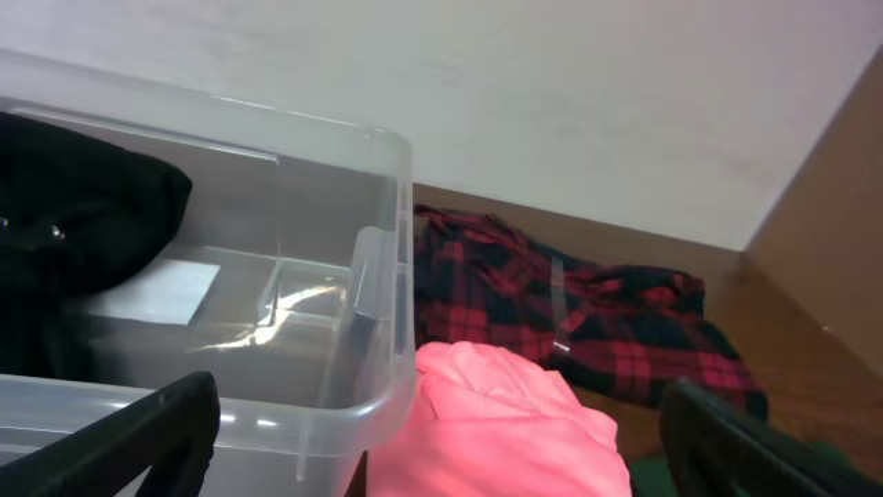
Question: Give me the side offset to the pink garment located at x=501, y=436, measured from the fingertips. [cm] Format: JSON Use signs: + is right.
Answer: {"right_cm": 3.5}

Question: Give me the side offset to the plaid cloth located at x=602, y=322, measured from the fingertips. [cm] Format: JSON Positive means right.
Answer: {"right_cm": 13.3}

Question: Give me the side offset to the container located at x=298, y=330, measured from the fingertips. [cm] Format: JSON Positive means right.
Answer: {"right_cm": -10.4}

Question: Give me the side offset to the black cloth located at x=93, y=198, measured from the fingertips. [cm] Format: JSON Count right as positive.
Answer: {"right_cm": -22.8}

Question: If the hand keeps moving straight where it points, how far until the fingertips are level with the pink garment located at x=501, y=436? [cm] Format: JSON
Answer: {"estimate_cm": 10.9}

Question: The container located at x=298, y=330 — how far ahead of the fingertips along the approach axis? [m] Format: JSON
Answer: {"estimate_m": 0.203}

